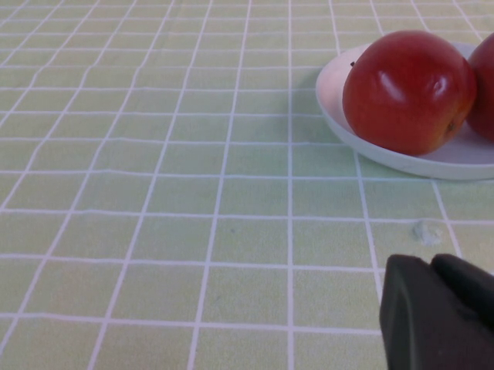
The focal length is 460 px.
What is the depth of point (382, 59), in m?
0.294
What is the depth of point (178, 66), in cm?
45.7
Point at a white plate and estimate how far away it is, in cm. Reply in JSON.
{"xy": [465, 158], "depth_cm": 32.7}
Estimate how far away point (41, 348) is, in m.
0.237
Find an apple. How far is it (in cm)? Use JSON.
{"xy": [411, 86], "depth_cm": 28.4}
